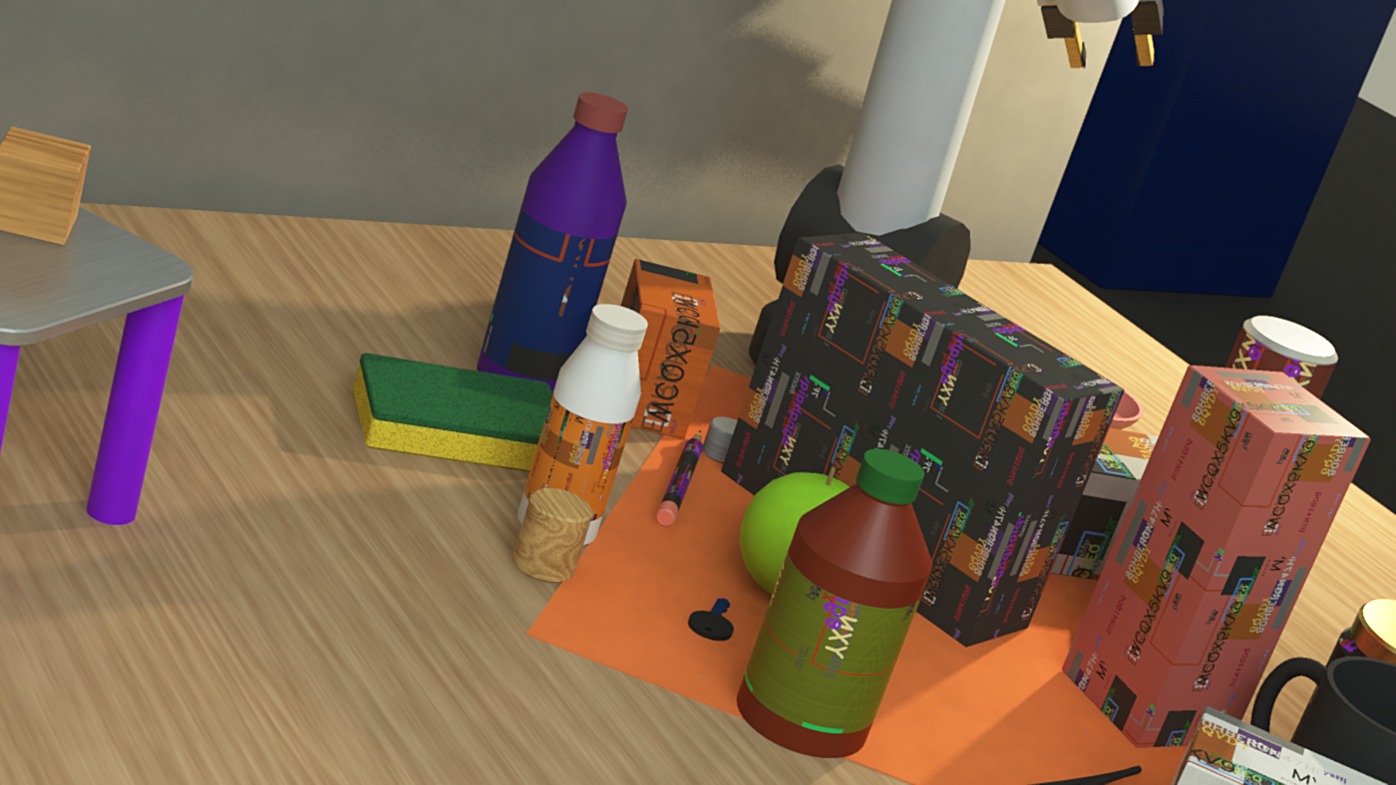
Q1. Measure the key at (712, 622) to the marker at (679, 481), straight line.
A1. 0.14m

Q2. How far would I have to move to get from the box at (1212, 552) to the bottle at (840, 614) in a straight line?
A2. 0.22m

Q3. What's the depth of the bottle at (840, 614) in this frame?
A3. 1.07m

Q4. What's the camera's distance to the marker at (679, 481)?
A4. 1.31m

